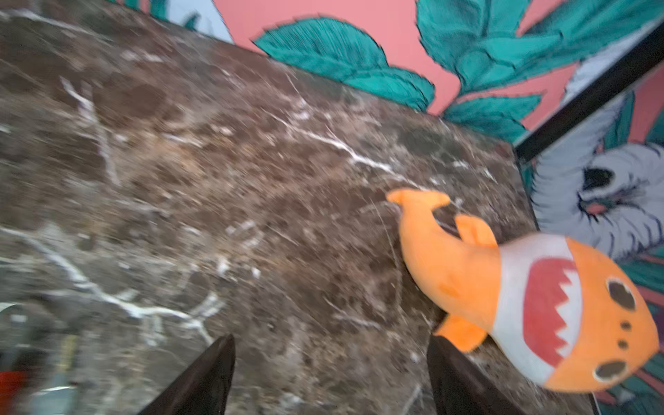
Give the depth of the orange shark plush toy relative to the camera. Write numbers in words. eighteen centimetres
